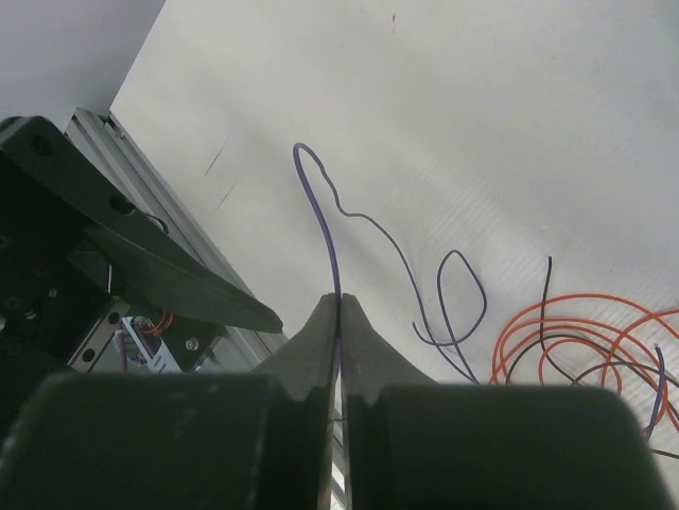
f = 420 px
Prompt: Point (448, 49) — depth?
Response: 12.6 in

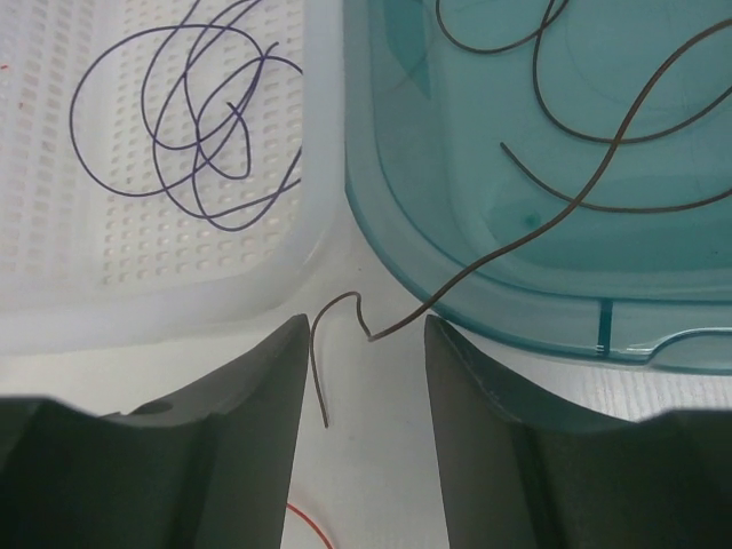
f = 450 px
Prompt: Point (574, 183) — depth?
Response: 7.9 in

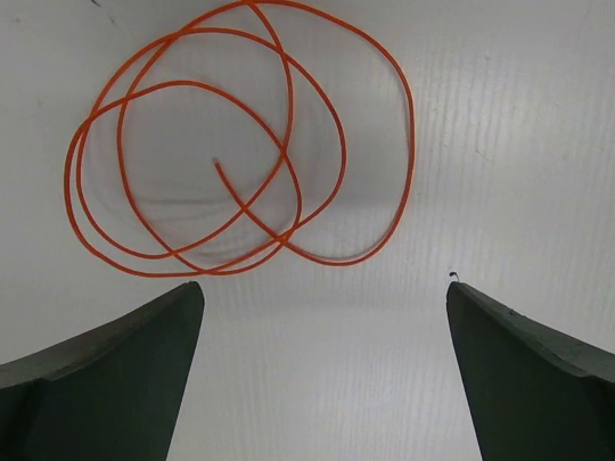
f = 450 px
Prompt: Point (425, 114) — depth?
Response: 7.7 in

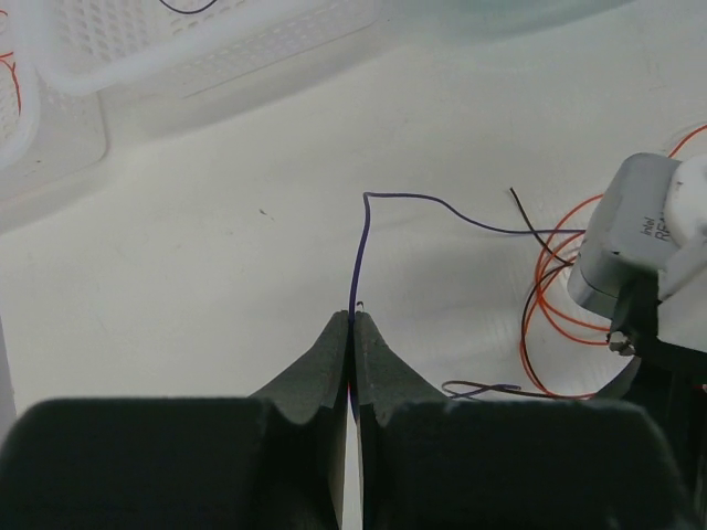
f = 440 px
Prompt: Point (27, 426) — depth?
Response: 1.3 in

